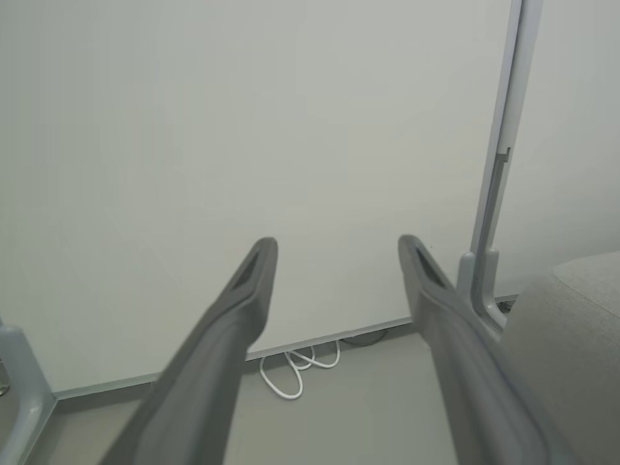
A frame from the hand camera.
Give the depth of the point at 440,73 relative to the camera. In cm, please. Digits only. 57.1
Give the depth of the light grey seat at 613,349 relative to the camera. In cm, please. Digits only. 36.3
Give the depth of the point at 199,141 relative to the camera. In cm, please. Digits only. 53.6
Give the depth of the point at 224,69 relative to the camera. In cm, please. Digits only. 50.3
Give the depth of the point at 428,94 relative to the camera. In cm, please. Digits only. 58.2
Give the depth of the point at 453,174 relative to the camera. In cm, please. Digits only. 66.3
